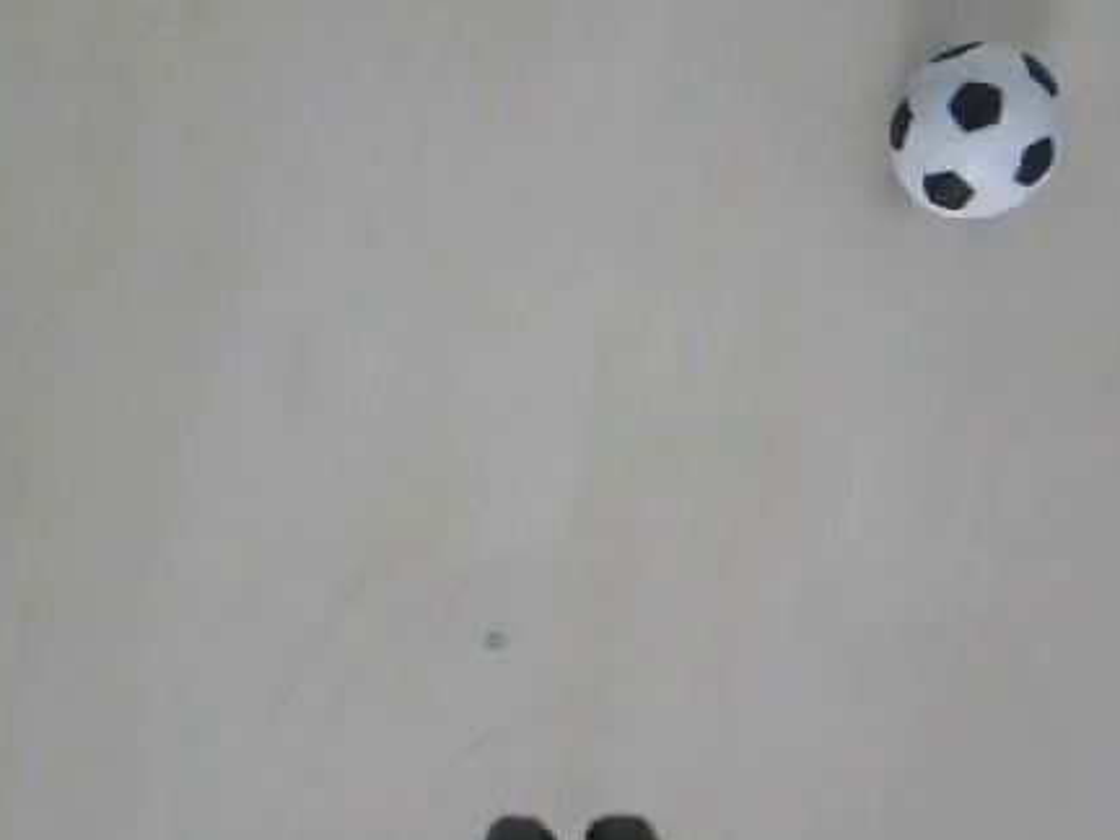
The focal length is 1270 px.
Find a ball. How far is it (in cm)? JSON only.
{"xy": [976, 117], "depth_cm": 28.3}
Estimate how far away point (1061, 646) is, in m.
0.312
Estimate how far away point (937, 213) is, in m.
0.295
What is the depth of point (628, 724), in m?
0.295
